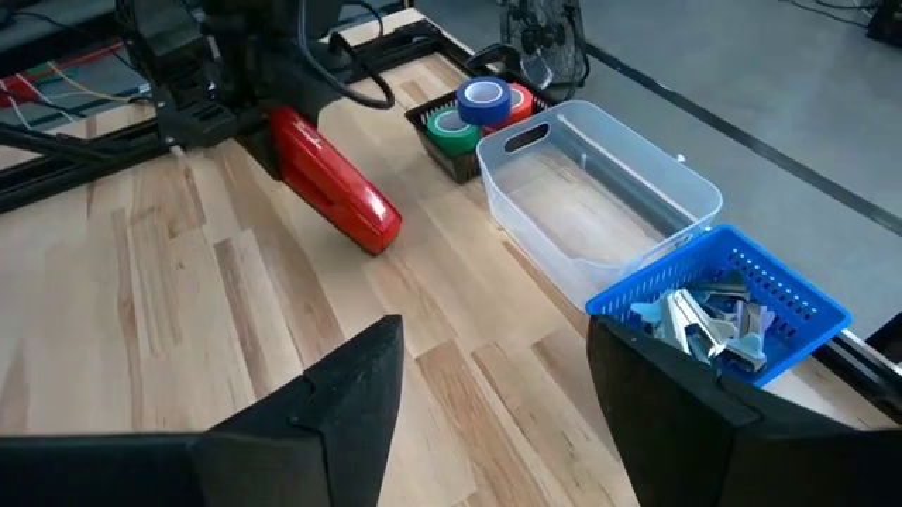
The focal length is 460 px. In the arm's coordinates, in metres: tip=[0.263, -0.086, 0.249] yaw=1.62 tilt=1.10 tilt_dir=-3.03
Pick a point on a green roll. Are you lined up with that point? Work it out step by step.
Green roll: pixel (455, 135)
Going straight down, the gripper lands: below the picture
Error right in the picture ≈ -0.041 m
Error up in the picture ≈ 0.379 m
Picture right, in the arm's axes = (cos(yaw), sin(yaw)) = (cos(1.62), sin(1.62)) = (-0.049, 0.999)
Picture up, in the arm's axes = (-sin(yaw), cos(yaw)) = (-0.999, -0.049)
Move = error right × picture right + error up × picture up = -0.041 × (-0.049, 0.999) + 0.379 × (-0.999, -0.049) = (-0.377, -0.060) m
New position = tip + move = (0.263, -0.086) + (-0.377, -0.060) = (-0.114, -0.146) m
Length of the move = √((-0.377)² + (-0.060)²) = 0.382 m
Lined up (within 0.02 m)? 0.382 ≥ 0.02, so no
